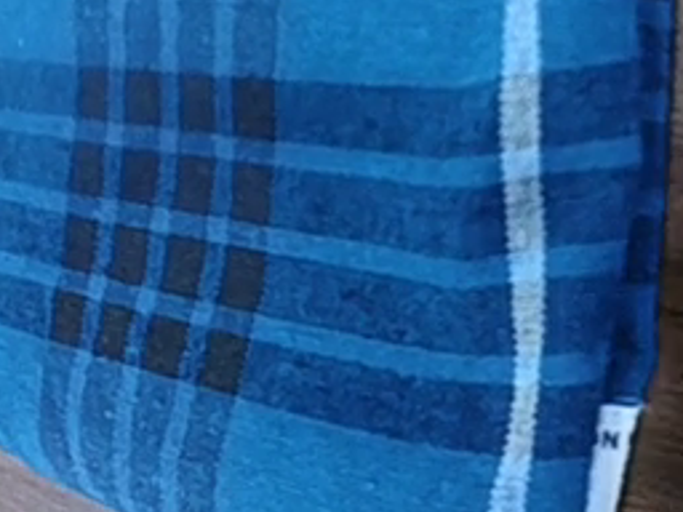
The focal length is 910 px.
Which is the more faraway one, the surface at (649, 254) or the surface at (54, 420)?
The surface at (54, 420) is farther.
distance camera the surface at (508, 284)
Roughly 8.6 cm.
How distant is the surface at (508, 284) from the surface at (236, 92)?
~4.1 cm
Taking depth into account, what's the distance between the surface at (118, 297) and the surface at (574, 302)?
roughly 6.1 cm
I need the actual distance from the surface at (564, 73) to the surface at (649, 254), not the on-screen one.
Looks like 2.4 cm.
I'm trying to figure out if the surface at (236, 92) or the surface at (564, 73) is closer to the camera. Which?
That would be the surface at (564, 73).
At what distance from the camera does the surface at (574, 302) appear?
About 8.3 cm.
